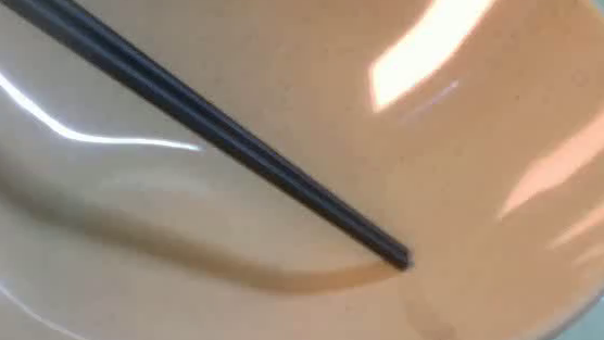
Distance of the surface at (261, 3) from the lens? 30.8 centimetres.
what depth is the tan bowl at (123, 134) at 30.6 centimetres.
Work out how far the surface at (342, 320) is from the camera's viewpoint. 25.3 centimetres.
